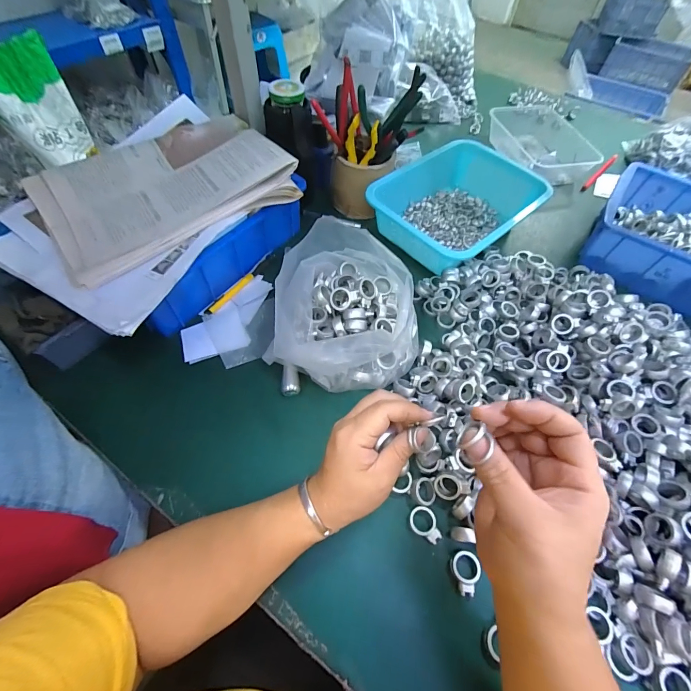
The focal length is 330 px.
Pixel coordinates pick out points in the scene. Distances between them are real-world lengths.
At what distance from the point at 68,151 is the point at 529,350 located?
64.28 inches

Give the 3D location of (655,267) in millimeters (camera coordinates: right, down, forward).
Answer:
(446, -112, 479)

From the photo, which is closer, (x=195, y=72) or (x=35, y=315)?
(x=35, y=315)

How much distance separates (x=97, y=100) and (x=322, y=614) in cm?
202.4

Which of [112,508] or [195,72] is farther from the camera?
[195,72]

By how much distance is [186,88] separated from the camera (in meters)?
1.565

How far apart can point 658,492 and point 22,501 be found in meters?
0.545

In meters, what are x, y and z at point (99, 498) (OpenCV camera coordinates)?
(-0.234, 0.145, 0.317)

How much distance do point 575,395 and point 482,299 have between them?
168 mm

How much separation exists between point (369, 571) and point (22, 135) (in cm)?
161.1

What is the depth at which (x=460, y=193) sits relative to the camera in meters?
0.610

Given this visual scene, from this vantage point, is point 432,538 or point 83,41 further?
point 83,41

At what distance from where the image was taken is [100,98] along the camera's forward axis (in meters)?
1.446

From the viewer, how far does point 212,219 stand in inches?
15.03

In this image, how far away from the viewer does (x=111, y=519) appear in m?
0.324

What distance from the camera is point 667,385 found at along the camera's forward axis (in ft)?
1.234

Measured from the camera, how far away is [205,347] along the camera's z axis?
0.413 metres

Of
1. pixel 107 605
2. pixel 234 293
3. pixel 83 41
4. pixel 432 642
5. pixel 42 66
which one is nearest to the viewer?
pixel 107 605

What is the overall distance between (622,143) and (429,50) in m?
0.464

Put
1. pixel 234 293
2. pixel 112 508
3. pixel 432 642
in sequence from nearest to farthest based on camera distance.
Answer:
pixel 432 642 → pixel 112 508 → pixel 234 293

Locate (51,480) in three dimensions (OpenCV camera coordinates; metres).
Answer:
(-0.251, 0.115, 0.284)

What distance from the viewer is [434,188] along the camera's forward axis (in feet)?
1.969

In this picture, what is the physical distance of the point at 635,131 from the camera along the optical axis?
74.7 centimetres
